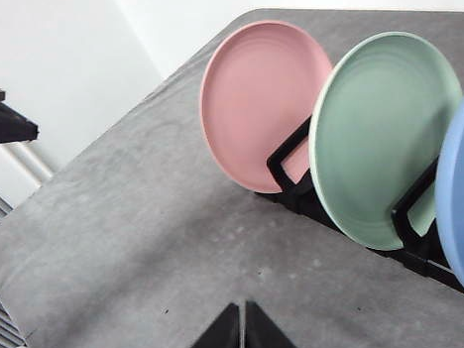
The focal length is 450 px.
Gripper fingertips to the green plate seen at [389, 97], straight line: at most 0.6 m? Reply YES or NO.
YES.
To back off from the black rack seen at [422, 256], should the gripper slide right or left?
left
To get the green plate seen at [389, 97] to the black rack seen at [422, 256], which way does it have to go in the frame: down or up?
down
